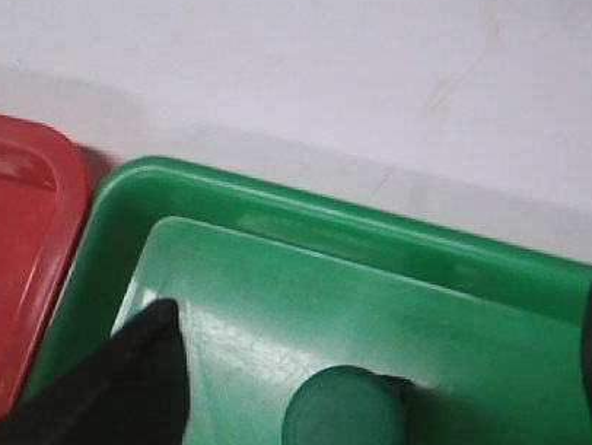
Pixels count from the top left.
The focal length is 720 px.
<question>How far ahead of the fingertips is the green tray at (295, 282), measured along the gripper's pointing direction? Round it.</question>
<answer>Around 17 centimetres.</answer>
<question>State whether the green tray appears left or right of the gripper.</question>
<answer>Left.</answer>
<question>How do I reposition the tool tip sideways and up or down so it's aimed at the green button? Round it.</question>
<answer>1 centimetre left / 8 centimetres down.</answer>
